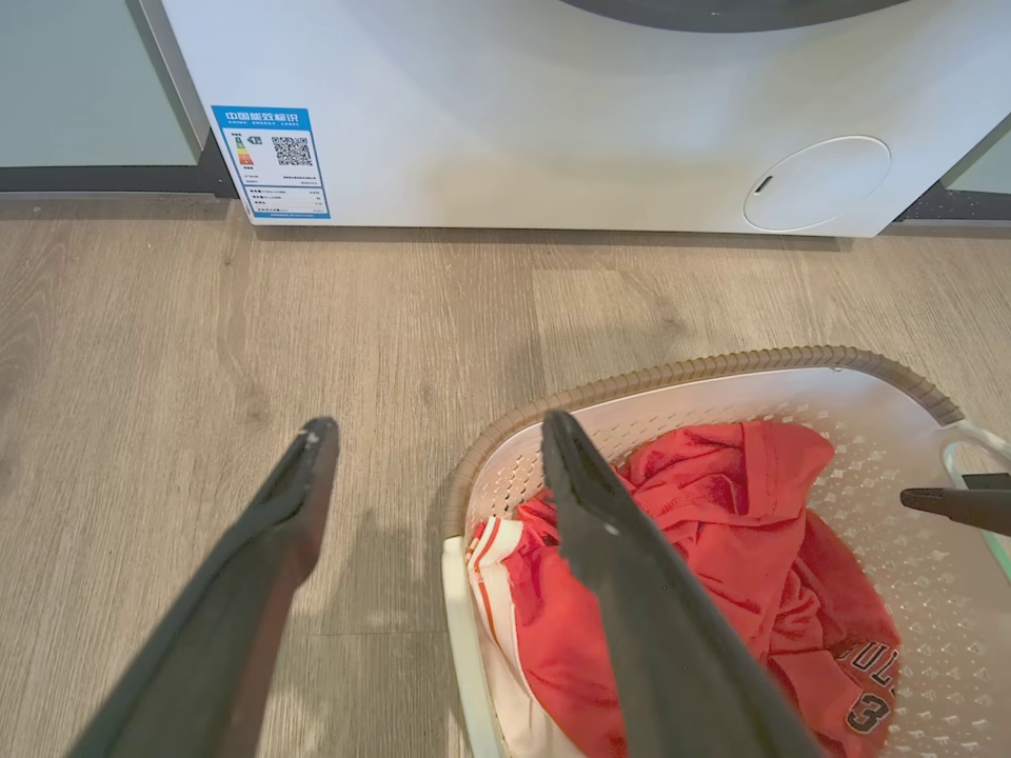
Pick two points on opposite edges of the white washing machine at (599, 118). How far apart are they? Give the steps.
Physical span ≈ 60.5 cm
Opposite edges: (191, 118), (1006, 118)
Span in the image = 1006 − 191 = 815 px
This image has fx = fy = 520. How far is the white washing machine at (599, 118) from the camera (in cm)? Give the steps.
Depth = focal length × physical span / span in the image = 520 × 60.5 / 815 = 38.6 cm
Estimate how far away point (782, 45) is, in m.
0.309
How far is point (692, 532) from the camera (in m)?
0.304
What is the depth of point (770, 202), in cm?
44.3
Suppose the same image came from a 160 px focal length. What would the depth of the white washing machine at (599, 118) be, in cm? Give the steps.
Depth = focal length × physical span / span in the image = 160 × 60.5 / 815 = 11.9 cm
